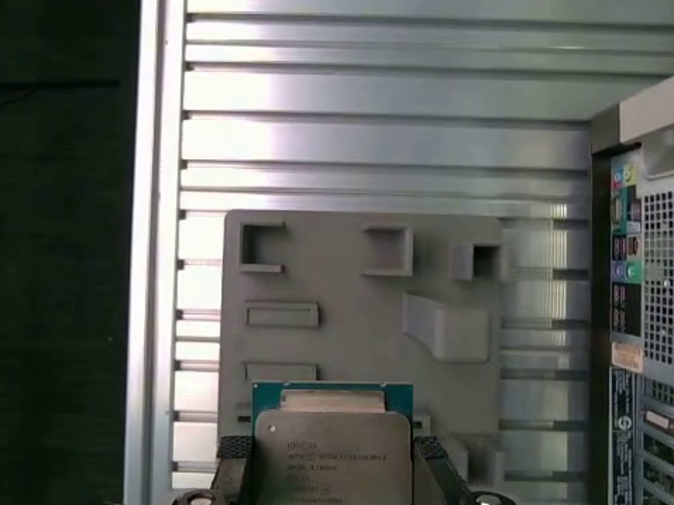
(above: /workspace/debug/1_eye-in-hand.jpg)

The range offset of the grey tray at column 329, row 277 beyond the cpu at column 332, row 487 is 285 mm.
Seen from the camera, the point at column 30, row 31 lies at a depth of 1229 mm.
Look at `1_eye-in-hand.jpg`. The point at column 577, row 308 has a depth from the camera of 455 mm.
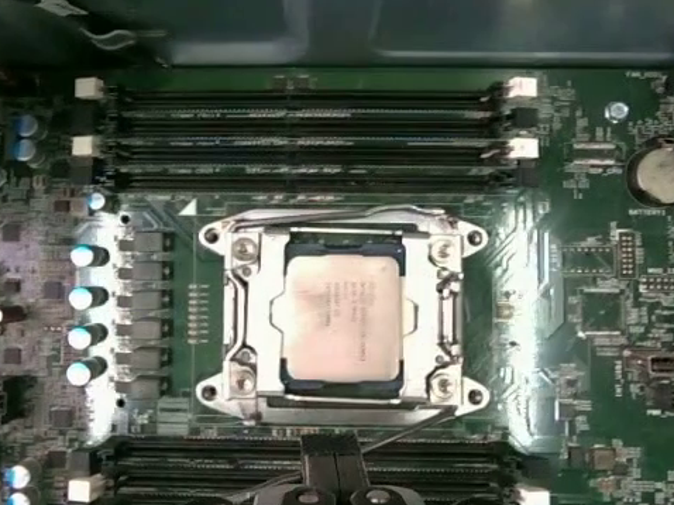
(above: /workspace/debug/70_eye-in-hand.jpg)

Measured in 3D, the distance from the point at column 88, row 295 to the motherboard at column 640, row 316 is 195 mm.
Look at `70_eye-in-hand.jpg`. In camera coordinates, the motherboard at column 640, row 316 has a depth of 206 mm.
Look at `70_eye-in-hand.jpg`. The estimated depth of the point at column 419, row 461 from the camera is 197 mm.
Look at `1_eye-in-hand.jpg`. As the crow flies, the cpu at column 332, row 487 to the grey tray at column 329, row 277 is 288 mm.
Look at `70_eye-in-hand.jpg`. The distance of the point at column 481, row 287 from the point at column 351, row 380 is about 57 mm.
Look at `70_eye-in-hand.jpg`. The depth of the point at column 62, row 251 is 197 mm.
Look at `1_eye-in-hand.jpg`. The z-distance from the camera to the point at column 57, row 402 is 1221 mm.
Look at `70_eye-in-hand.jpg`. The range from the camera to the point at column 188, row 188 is 198 mm.
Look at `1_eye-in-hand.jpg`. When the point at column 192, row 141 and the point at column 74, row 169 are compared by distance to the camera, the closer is the point at column 192, row 141.
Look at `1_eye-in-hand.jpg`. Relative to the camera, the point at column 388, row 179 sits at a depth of 449 mm.
